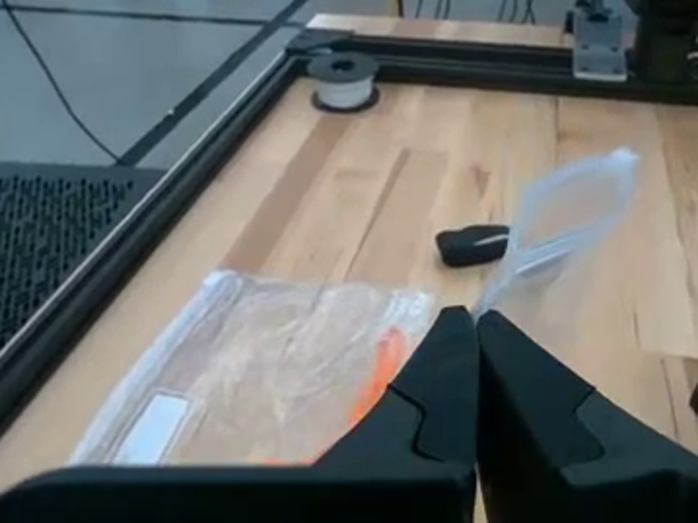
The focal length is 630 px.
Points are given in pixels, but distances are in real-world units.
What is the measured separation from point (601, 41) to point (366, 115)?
0.871 feet

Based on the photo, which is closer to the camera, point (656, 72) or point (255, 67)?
point (656, 72)

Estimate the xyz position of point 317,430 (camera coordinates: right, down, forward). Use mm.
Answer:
(-15, 86, 329)

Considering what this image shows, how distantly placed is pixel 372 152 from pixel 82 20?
312.5 cm

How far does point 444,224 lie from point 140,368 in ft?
0.73

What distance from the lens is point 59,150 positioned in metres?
2.18

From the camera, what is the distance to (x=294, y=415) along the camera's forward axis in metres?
0.34

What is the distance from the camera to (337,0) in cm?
316.1

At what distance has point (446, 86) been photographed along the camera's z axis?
24.62 inches

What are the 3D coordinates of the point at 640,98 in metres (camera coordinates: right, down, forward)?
(0.279, -0.156, 0.569)

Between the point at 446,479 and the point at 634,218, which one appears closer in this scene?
the point at 446,479

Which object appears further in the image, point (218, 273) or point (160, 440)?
point (218, 273)

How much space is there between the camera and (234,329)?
1.281ft

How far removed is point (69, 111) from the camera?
2386mm

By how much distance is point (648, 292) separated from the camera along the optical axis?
1.259 ft

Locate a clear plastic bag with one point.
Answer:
(570,218)

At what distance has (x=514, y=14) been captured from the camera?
2724mm

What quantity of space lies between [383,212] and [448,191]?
5.6 centimetres
